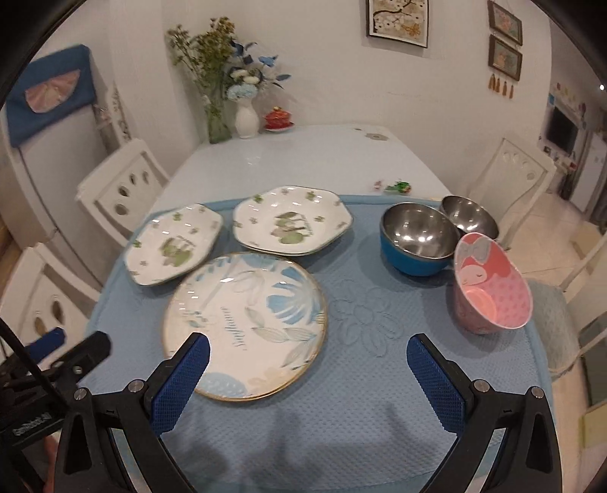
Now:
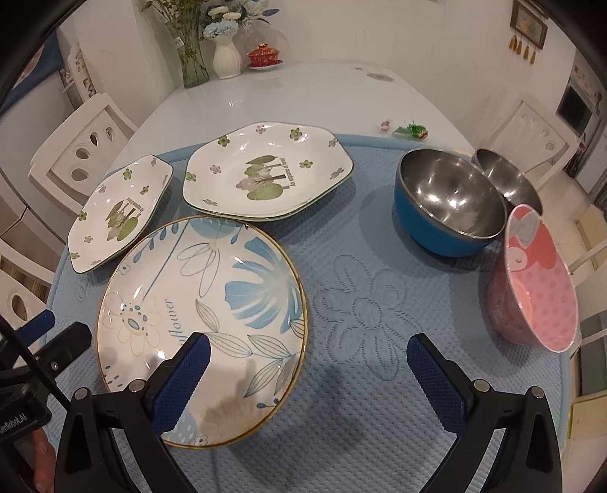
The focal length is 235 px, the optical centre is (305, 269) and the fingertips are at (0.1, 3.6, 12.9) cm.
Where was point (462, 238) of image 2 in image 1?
[423, 260]
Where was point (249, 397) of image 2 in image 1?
[285, 366]
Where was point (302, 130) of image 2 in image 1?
[316, 193]
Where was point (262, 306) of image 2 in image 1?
[294, 310]
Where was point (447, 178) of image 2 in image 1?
[415, 222]
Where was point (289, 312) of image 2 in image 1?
[313, 312]
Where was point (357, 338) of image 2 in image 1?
[358, 330]
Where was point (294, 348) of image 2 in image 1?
[318, 331]
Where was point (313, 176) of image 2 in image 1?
[324, 227]
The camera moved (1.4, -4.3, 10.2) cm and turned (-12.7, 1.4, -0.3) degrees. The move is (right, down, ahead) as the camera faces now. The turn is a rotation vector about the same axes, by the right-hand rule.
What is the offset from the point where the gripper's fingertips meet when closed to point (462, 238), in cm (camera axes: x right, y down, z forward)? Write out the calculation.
Same point in image 1: (423, 260)
Lens distortion: too large to triangulate
Depth by eye ≈ 15.7 cm
Right of the camera ≈ 12.6 cm
Down from the camera ≈ -2.5 cm
Offset = (right, down, depth) − fingertips = (12.6, -2.5, 15.7) − (0.1, 3.6, 12.9) = (12.5, -6.1, 2.8) cm
Between the fingers? no
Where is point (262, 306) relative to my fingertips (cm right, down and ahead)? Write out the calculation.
Same point in image 1: (294, 310)
Lens distortion: small
With the camera's turn undone = (294, 310) rotated by (12.7, -1.4, 0.3) degrees = (288, 257)
Shift in y = 257 − 306 = -49 px
Pixels from centre = 257 − 269 = -12 px
Depth = (focal length × move down − pixels from centre × move ahead) / shift = (235 × (-4.3) − (-12) × 10.2) / (-49) = (-1010.5 − (-122.4)) / (-49) = -888.1 / (-49) = 18.1 cm
Right of the camera ≈ -3.4 cm
Down from the camera ≈ 3.0 cm
Offset = (right, down, depth) − fingertips = (-3.4, 3.0, 18.1) − (0.1, 3.6, 12.9) = (-3.5, -0.6, 5.2) cm
Between the fingers? no
